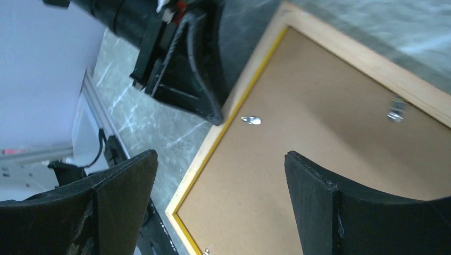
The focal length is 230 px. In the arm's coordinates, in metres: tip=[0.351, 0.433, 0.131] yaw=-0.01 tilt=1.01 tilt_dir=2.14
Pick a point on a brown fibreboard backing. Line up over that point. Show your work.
Brown fibreboard backing: at (320, 104)
Spot straight below the gripper: (295, 138)
Offset right in the picture ≈ 0.024 m
Offset up in the picture ≈ 0.034 m
Picture right, in the arm's axes = (cos(yaw), sin(yaw)) = (cos(-0.01), sin(-0.01)) = (1.000, -0.010)
Picture up, in the arm's axes = (-sin(yaw), cos(yaw)) = (0.010, 1.000)
Move = offset right × picture right + offset up × picture up = 0.024 × (1.000, -0.010) + 0.034 × (0.010, 1.000) = (0.024, 0.034) m
Target = tip + move = (0.351, 0.433) + (0.024, 0.034) = (0.375, 0.467) m
Length of the move = √(0.024² + 0.034²) = 0.042 m
Lined up to begin with (within 0.02 m)? 0.042 ≥ 0.02, so no
